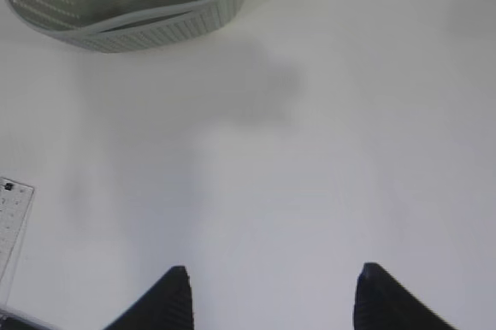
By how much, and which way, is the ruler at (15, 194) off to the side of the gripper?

19.8 centimeters to the left

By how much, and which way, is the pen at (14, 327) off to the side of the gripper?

19.9 centimeters to the left

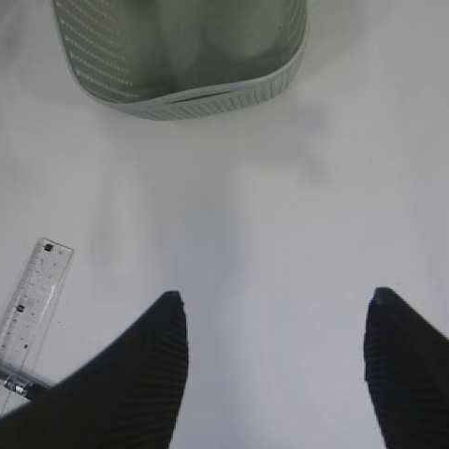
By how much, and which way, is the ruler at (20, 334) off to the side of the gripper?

19.4 centimeters to the left

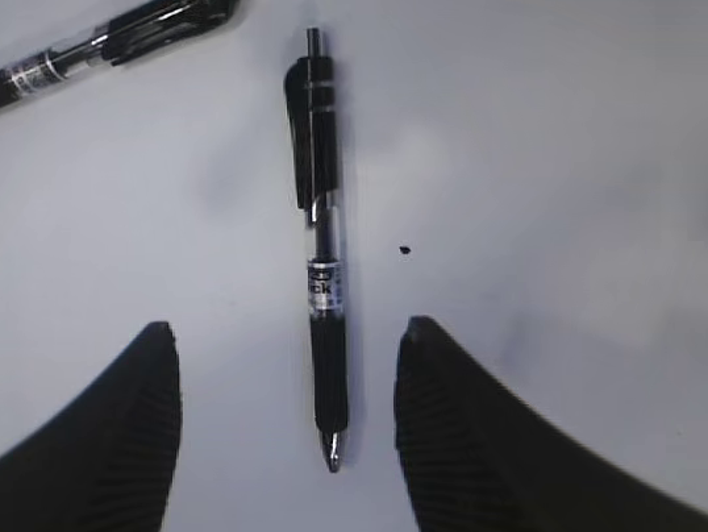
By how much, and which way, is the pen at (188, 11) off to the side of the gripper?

2.8 centimeters to the left

